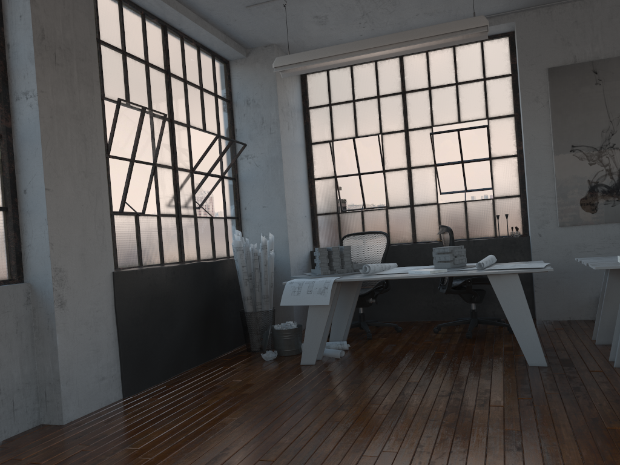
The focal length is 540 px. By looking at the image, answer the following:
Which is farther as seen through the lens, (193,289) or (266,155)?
(266,155)

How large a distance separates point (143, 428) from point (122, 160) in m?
2.23

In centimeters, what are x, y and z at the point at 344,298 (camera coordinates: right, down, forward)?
(33, 49, 511)

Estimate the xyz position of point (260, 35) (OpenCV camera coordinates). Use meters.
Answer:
(-0.54, -2.27, 5.76)

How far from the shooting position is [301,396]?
11.6 ft

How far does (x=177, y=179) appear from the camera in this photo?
5048 mm

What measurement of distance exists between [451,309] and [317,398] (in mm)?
3107

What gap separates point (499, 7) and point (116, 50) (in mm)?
3792

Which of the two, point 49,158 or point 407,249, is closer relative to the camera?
point 49,158

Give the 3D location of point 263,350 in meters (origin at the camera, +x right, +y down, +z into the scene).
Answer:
(-0.42, 0.93, 4.87)

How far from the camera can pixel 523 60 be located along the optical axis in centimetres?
564

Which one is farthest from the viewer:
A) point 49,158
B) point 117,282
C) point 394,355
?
point 394,355

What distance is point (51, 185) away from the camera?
10.9ft

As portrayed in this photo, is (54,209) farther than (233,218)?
No

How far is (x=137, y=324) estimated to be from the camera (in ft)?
13.1

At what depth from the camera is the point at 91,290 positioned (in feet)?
11.8

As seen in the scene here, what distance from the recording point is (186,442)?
284 cm

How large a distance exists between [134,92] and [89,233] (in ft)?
5.12

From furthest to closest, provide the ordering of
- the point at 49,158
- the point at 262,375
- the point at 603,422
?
the point at 262,375
the point at 49,158
the point at 603,422

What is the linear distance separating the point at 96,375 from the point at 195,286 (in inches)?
53.8

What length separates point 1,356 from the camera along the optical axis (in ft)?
10.3

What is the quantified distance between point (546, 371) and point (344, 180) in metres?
3.65

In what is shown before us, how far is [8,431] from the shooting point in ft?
10.3
